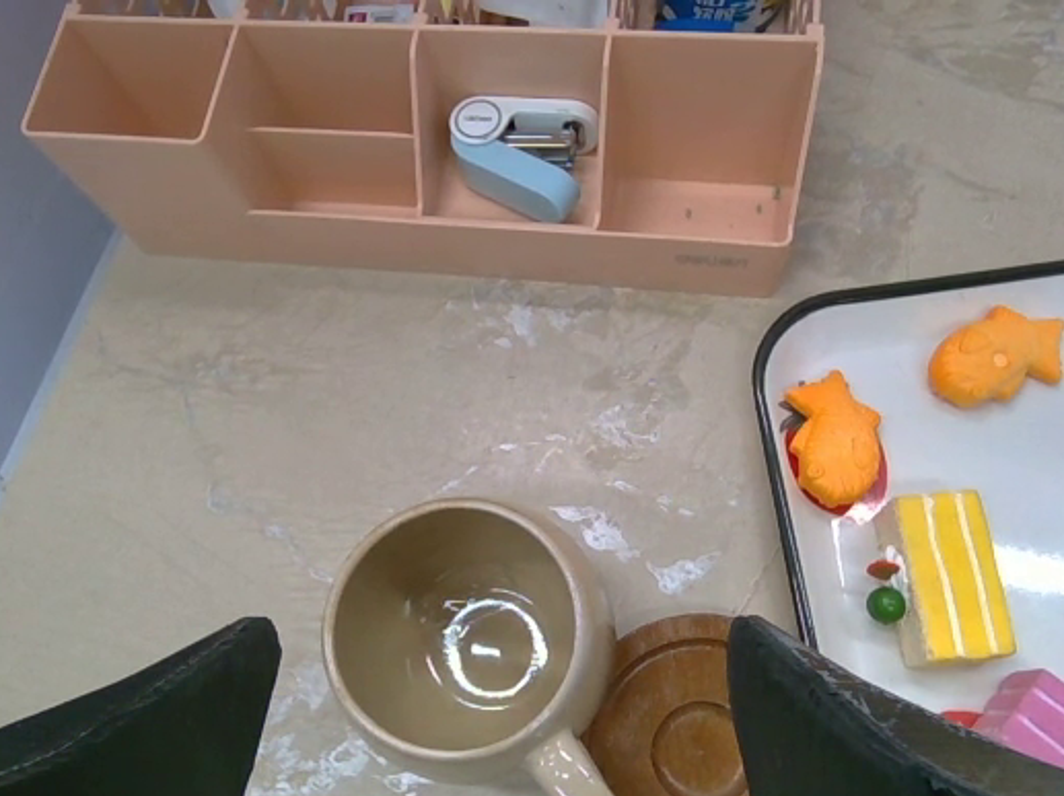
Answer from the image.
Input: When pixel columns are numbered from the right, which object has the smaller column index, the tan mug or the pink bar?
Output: the pink bar
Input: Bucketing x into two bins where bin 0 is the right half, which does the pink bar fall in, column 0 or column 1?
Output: column 0
